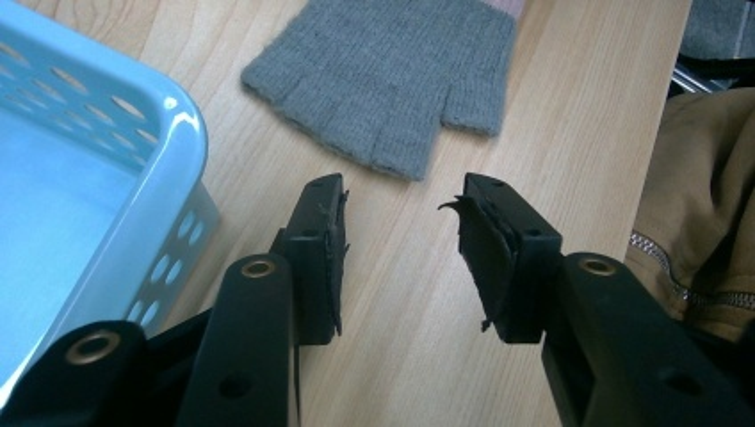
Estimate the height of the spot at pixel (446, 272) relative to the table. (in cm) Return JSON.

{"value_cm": 0.0}

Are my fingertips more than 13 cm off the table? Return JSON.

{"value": false}

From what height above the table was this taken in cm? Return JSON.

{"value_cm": 16.3}

